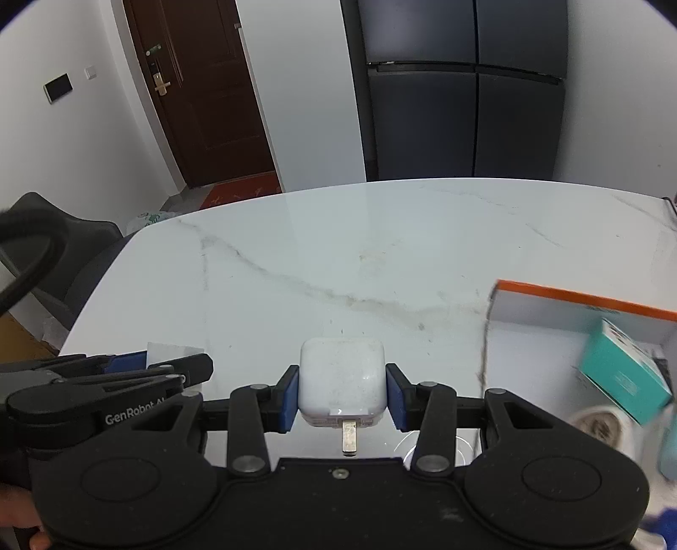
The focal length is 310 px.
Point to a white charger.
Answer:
(343, 381)

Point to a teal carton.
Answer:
(622, 372)

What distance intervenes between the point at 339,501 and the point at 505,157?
137.6cm

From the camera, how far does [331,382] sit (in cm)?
12.5

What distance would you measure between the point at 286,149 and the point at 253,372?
105.5 centimetres

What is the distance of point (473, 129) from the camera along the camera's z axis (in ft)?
3.317

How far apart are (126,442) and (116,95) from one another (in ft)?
7.498

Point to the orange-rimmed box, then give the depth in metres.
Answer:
(550,296), 0.222 metres

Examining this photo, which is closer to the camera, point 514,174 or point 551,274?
point 551,274

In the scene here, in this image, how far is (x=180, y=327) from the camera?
316mm

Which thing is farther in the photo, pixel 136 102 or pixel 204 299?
pixel 136 102

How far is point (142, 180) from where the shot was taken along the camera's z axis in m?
1.725

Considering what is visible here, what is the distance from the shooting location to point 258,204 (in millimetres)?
461

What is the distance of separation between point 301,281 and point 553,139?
129.4 cm

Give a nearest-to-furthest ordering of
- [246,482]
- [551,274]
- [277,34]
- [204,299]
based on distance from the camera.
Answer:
[246,482]
[551,274]
[204,299]
[277,34]

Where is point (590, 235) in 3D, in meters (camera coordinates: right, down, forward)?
(0.337, -0.086, 0.323)

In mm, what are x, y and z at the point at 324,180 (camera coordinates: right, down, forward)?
(-66, -471, 1199)

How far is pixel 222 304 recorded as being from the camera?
1.081ft

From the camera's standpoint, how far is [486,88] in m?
0.875

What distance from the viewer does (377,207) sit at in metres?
0.408
